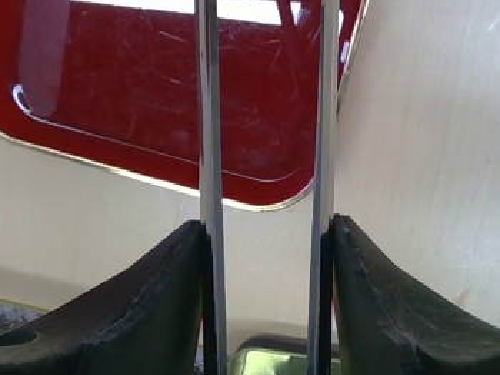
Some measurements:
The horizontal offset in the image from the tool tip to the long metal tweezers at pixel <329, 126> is 0.024m to the right.
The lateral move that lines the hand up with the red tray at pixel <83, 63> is 0.090m to the left.
